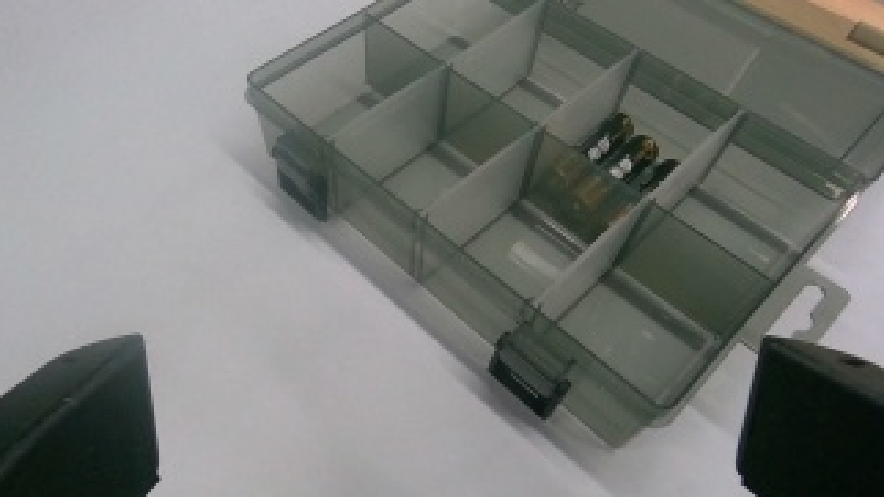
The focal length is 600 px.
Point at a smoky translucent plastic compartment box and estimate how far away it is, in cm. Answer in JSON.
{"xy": [426, 108], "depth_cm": 24.7}
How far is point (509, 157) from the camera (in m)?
0.219
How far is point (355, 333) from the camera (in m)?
0.226
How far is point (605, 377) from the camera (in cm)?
17.4
